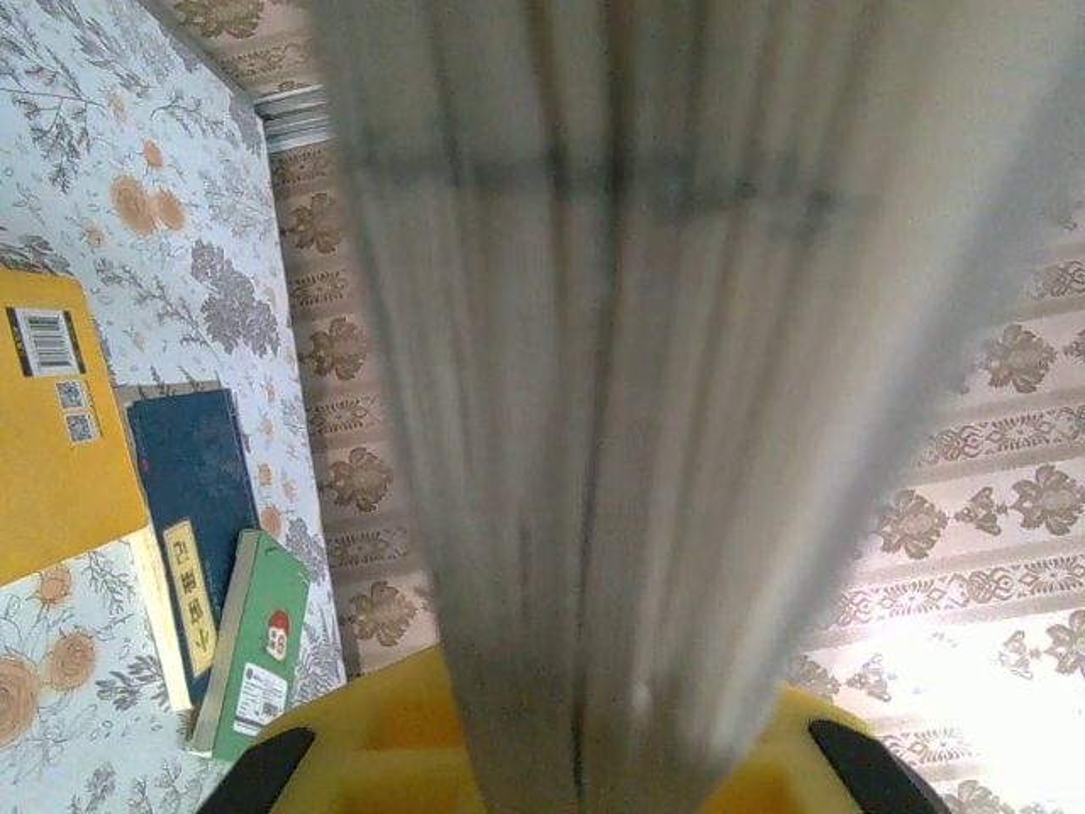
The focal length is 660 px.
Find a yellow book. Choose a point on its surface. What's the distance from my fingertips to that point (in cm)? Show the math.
Where the fingertips would meet: pixel (561, 649), depth: about 9.4 cm
Yellow book: pixel (51, 423), depth: about 31.7 cm
Ahead = object depth - fingertip depth = 31.7 - 9.4 = 22.3 cm
Right of the fingertips: about -24.3 cm
Down from the fingertips: about -2.7 cm
Distance = sqrt(ahead^2 + right^2 + down^2) = sqrt(22.3^2 + (-24.3)^2 + (-2.7)^2) = 33.1 cm
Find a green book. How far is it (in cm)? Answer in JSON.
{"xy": [255, 655], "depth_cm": 43.9}
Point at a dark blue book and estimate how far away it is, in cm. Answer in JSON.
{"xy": [195, 482], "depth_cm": 43.0}
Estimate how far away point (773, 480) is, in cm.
6.0
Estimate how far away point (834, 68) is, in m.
0.05
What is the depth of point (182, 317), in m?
0.47
